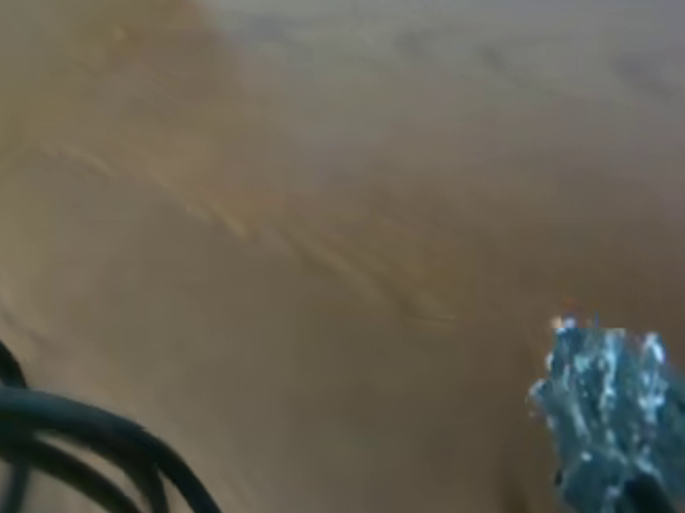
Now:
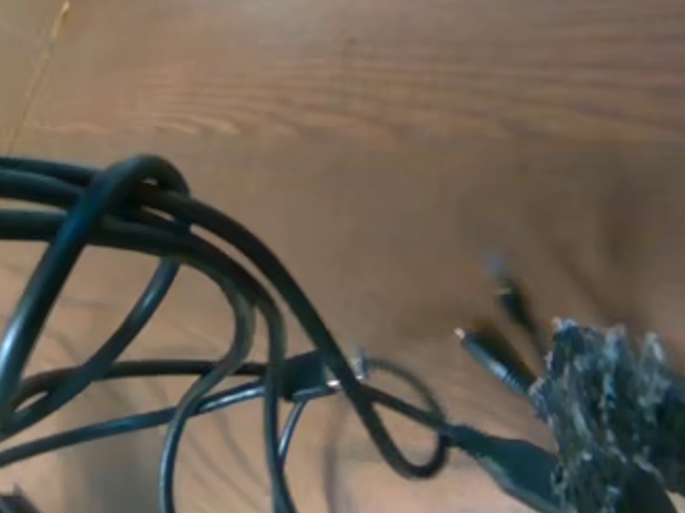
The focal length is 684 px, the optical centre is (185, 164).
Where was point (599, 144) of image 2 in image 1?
hidden
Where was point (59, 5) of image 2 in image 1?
[114, 31]
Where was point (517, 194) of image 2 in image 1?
[499, 419]
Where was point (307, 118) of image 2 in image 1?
[317, 251]
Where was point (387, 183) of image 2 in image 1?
[375, 351]
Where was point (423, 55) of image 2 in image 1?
[451, 240]
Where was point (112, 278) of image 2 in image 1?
[69, 322]
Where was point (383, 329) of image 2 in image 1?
[322, 495]
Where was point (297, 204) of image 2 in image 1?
[278, 331]
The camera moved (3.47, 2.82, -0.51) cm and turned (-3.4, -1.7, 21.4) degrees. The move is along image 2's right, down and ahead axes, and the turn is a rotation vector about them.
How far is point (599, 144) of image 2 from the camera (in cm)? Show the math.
Same point in image 1: hidden, so can't triangulate
Depth ~ 36.3 cm
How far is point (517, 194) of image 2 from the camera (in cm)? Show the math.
Same point in image 1: (499, 419)
Lens distortion: small
Corrected for the turn = (499, 419) rotated by (3.4, 1.7, -21.4) degrees = (583, 243)
Disparity in x = 583 - 517 = 66 px
Pixels from centre = 583 - 185 = 398 px
Depth = (focal length * move right - pixels from centre * move ahead) / disparity = (684 * 3.47 - 398 * (-0.51)) / 66 = (2373.48 - (-202.98)) / 66 = 2576.46 / 66 = 39.0 cm
